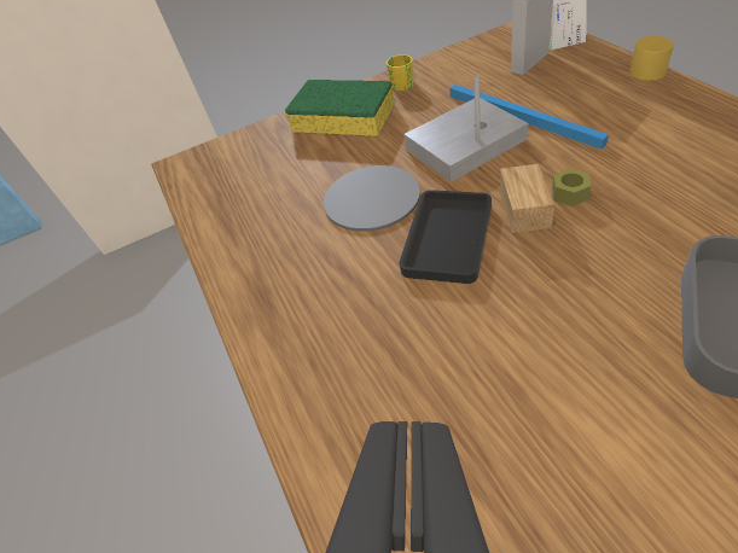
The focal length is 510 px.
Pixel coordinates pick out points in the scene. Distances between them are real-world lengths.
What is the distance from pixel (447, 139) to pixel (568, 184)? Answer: 0.135 metres
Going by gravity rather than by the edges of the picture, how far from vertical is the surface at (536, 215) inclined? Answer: 0°
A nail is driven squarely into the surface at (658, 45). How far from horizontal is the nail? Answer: 89°
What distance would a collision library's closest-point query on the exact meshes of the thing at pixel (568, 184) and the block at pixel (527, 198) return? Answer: 0.011 metres
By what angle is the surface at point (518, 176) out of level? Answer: 0°
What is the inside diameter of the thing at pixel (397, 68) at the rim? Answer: 0.030 metres
